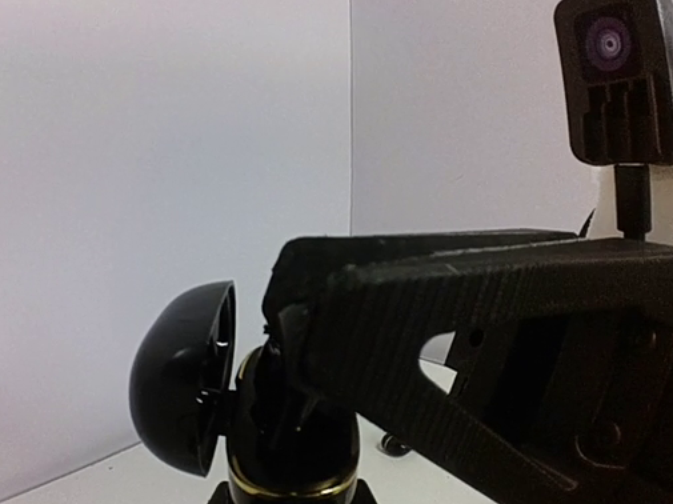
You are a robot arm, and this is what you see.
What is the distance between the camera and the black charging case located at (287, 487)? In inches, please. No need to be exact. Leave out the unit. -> 3
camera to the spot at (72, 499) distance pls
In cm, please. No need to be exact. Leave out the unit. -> 45
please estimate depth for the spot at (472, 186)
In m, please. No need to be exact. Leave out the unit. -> 0.84
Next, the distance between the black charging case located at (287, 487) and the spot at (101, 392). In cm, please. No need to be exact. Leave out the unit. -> 61
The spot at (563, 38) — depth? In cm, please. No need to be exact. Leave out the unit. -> 11
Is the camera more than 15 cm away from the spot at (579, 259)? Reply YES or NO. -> NO
